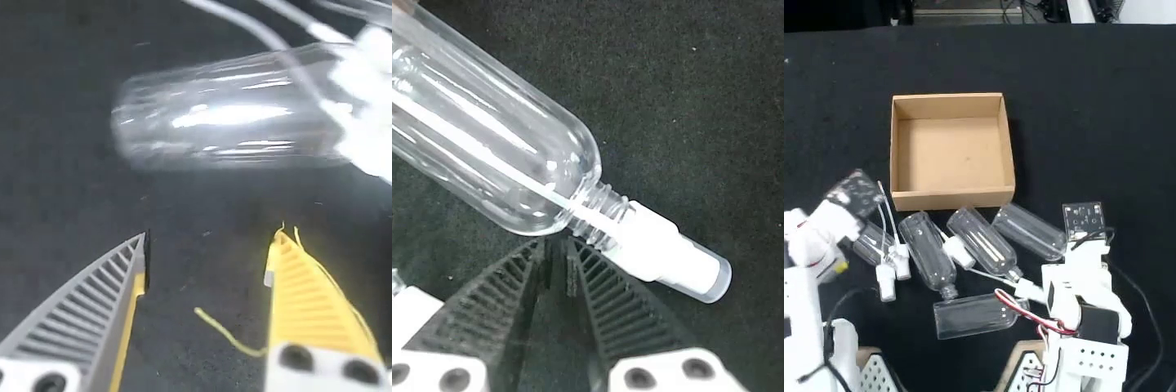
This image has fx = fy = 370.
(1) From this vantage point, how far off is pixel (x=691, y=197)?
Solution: 15.1 cm
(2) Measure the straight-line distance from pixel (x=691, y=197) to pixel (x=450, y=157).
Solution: 9.5 cm
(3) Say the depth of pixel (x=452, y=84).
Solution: 13.2 cm
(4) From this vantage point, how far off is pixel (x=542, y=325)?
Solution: 14.8 cm
